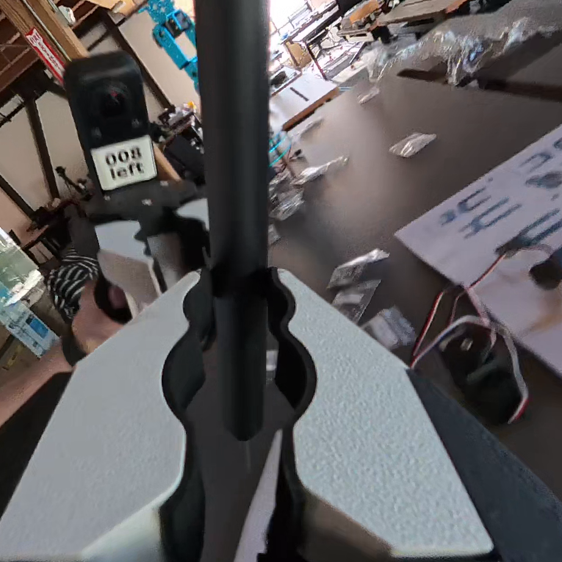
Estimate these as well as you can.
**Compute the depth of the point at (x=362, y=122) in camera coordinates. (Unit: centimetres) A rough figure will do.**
roughly 85 cm

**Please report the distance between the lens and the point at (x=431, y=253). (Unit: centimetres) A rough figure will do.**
roughly 42 cm

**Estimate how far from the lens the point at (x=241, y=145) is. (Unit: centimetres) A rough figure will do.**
roughly 11 cm

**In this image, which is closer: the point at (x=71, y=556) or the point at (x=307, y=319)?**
the point at (x=71, y=556)

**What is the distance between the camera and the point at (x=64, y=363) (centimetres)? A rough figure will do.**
roughly 43 cm

